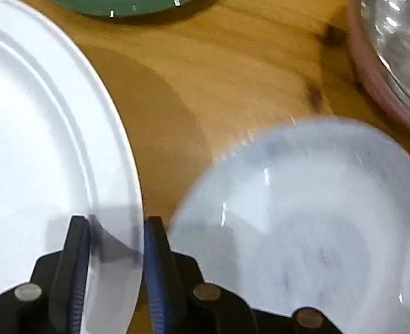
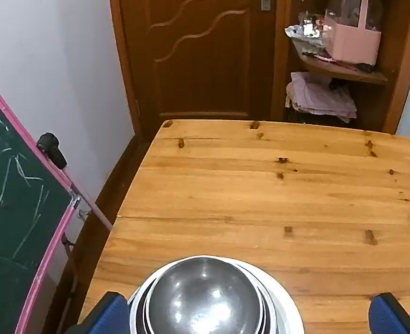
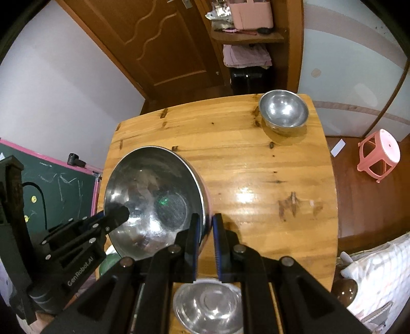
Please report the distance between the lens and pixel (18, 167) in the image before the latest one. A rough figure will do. 58 centimeters
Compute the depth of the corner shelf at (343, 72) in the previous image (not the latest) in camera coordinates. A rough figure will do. 86 centimeters
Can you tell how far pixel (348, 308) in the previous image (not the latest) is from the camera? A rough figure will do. 31 centimeters
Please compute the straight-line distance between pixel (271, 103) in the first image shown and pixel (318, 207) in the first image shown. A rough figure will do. 7 centimeters
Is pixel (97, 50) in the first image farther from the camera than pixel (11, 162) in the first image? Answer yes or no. Yes
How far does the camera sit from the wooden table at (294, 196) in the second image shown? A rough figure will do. 48 centimeters
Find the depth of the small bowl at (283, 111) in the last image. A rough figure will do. 30 centimeters
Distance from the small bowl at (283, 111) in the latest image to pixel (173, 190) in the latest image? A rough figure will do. 29 centimeters
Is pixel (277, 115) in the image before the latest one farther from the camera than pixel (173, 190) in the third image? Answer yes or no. Yes
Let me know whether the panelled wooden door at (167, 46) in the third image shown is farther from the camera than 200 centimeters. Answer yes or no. No
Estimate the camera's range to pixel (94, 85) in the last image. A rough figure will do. 83 centimeters
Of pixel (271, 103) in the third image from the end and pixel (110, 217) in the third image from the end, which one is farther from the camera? Pixel (271, 103) in the third image from the end
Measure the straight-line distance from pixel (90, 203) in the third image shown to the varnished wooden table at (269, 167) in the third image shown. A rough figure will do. 78 centimeters
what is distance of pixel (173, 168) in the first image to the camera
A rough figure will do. 21 centimeters
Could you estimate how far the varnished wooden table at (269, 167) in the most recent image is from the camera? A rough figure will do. 31 centimeters
